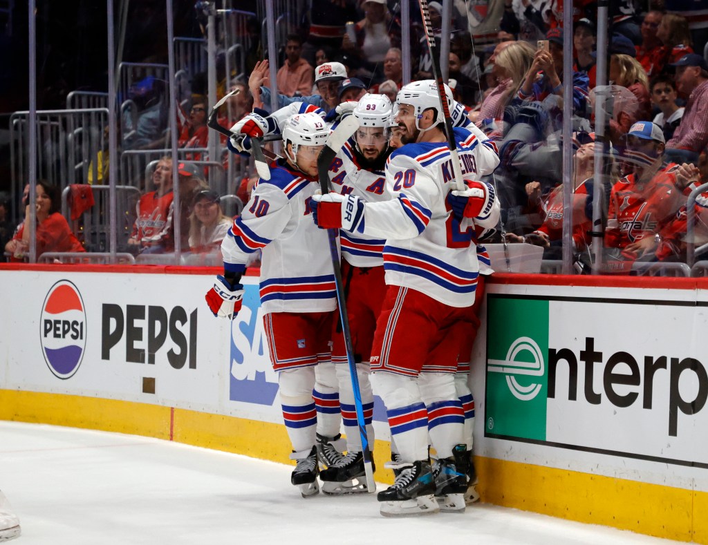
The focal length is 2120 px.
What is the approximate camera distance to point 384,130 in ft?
26.0

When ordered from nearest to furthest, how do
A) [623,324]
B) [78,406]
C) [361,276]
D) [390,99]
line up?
[623,324], [361,276], [390,99], [78,406]

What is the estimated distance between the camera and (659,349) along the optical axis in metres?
6.54

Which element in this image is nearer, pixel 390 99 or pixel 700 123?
pixel 700 123

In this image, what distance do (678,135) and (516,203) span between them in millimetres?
1095

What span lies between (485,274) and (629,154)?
2.22ft

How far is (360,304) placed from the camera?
26.4ft

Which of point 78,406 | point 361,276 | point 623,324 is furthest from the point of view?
point 78,406

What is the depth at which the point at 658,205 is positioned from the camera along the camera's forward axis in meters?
7.41

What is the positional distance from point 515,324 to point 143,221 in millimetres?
4807

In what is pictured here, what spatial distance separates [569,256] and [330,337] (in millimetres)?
1117

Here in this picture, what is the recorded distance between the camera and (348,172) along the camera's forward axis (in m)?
8.09

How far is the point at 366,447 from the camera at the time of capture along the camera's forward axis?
7.68m

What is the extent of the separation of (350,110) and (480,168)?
691 millimetres

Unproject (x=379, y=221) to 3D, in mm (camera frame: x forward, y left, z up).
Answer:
(6945, -85, 168)

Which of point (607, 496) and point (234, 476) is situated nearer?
point (607, 496)

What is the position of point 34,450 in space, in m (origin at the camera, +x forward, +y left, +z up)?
(10.23, 1.55, -0.86)

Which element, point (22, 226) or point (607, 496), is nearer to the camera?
point (607, 496)

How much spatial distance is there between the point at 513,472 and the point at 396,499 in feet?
1.81

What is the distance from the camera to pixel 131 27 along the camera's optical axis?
12.2m

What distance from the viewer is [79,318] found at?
38.9 feet

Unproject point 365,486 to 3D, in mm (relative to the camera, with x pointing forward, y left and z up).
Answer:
(8242, -44, -834)

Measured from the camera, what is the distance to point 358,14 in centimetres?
1030
